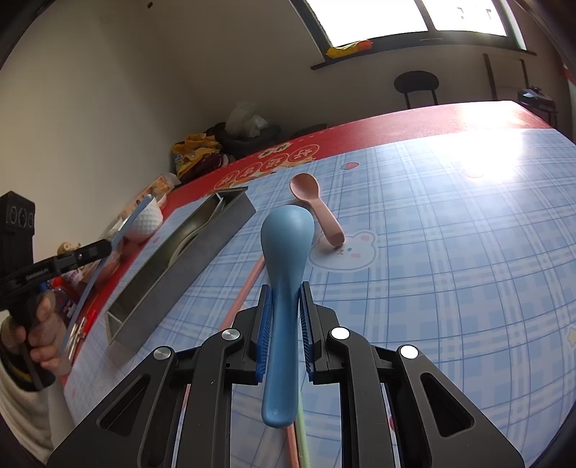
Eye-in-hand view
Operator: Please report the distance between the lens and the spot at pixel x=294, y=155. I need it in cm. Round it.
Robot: 46 cm.
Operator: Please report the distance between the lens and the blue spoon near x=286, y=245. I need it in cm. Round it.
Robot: 13 cm.
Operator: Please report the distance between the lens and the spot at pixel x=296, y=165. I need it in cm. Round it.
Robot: 41 cm.
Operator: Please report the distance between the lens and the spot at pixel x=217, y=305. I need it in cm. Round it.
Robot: 22 cm.
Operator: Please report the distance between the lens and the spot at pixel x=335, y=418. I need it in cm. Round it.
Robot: 10 cm.
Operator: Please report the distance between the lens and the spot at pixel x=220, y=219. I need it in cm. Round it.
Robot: 28 cm.
